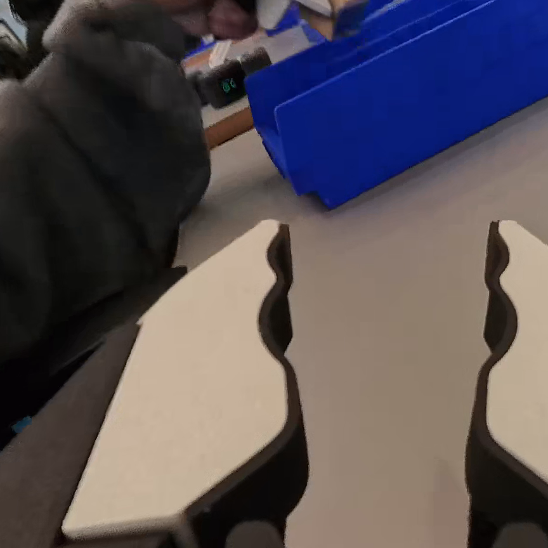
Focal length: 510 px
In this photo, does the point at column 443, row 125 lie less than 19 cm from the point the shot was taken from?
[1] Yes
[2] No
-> [2]
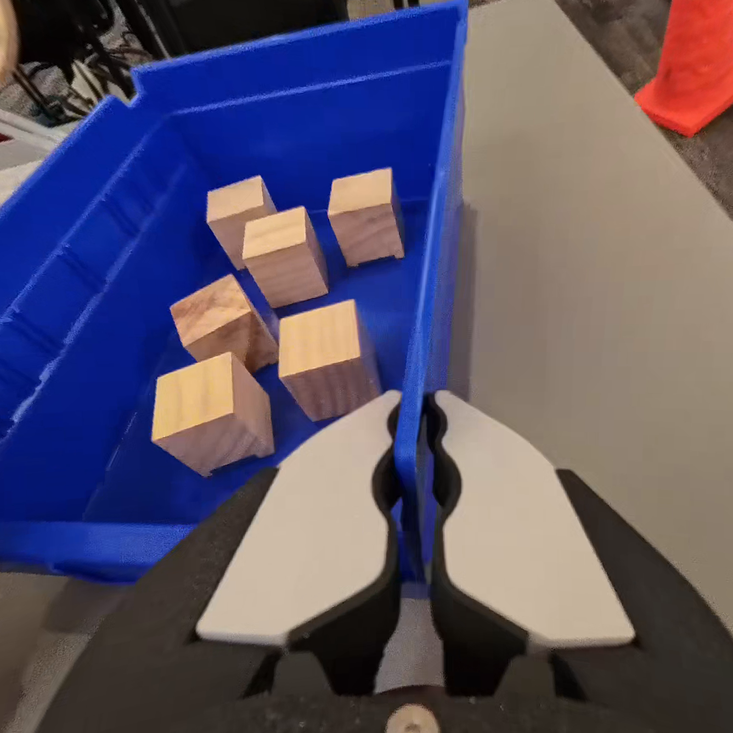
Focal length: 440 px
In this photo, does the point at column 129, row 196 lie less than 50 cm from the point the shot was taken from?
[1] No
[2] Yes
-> [2]
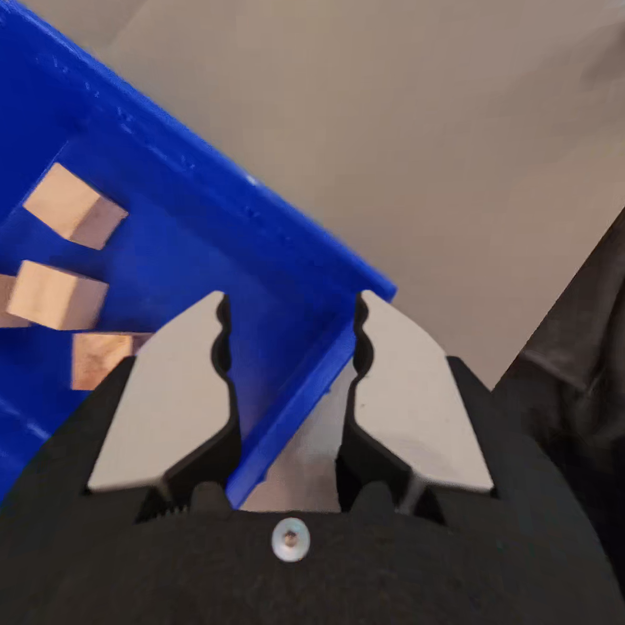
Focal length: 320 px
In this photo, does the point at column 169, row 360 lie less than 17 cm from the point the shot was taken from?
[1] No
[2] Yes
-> [2]
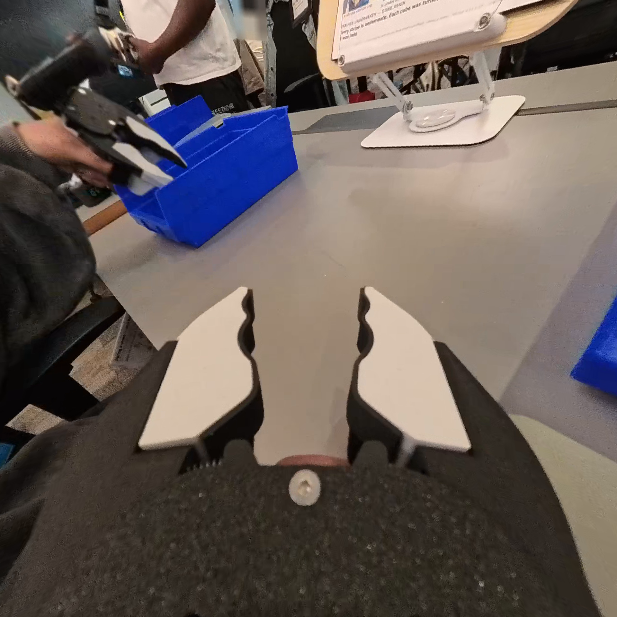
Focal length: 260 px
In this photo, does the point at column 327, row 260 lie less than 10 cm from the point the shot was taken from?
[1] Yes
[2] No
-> [2]
